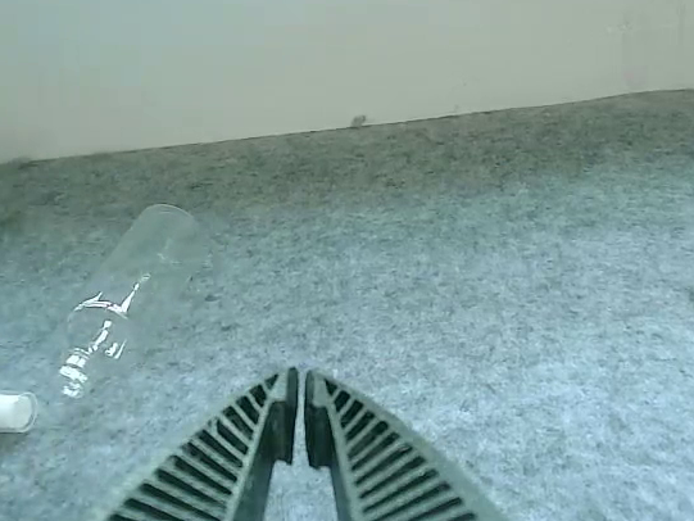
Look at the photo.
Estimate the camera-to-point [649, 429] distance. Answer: 223 millimeters
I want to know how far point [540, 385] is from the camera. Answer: 244 millimeters
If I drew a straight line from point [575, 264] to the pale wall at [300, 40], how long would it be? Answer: 243 millimeters
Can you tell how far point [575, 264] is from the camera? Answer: 301 millimeters
